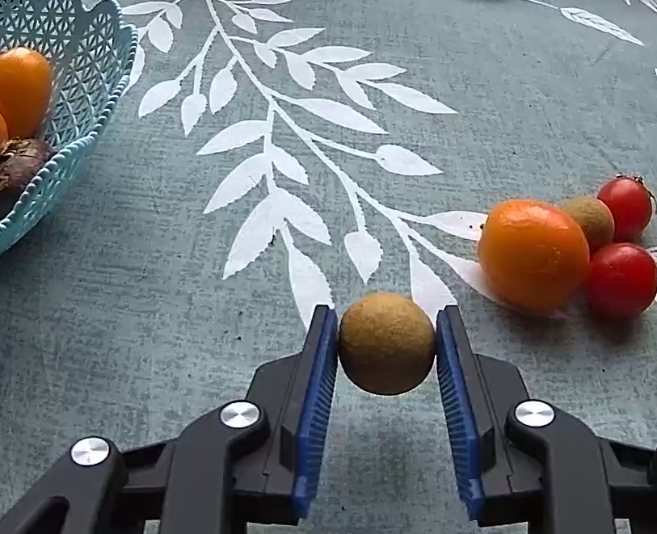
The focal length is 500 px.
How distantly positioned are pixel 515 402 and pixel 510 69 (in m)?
0.247

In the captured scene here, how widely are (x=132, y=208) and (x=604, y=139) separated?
0.244 meters

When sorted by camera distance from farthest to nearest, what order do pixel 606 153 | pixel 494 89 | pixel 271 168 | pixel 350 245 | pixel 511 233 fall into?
pixel 494 89 → pixel 606 153 → pixel 271 168 → pixel 350 245 → pixel 511 233

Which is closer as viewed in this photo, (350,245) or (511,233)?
(511,233)

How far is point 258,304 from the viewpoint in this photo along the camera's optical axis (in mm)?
171

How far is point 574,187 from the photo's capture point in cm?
21.7

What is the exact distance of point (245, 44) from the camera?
10.51 inches

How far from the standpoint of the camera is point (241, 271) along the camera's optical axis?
178 millimetres

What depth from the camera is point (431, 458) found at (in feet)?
0.454

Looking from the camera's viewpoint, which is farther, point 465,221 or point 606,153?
point 606,153

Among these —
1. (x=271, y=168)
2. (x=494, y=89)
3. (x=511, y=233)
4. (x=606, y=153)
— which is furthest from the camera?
(x=494, y=89)

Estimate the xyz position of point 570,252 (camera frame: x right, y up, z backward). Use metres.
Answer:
(0.081, 0.003, -0.154)

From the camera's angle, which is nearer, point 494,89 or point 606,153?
point 606,153

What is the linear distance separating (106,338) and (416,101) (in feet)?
0.618

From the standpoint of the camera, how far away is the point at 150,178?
20.3cm

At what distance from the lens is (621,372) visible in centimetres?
15.9

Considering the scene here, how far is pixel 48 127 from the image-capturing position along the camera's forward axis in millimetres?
209

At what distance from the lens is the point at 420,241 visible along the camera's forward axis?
0.191m

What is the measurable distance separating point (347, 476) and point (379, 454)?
12 mm

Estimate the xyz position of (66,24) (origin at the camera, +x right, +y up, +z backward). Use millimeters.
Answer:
(-141, 119, -210)

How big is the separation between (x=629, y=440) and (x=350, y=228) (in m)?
0.131

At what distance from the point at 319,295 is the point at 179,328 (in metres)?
0.050

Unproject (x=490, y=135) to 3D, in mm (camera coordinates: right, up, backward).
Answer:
(82, 66, -235)
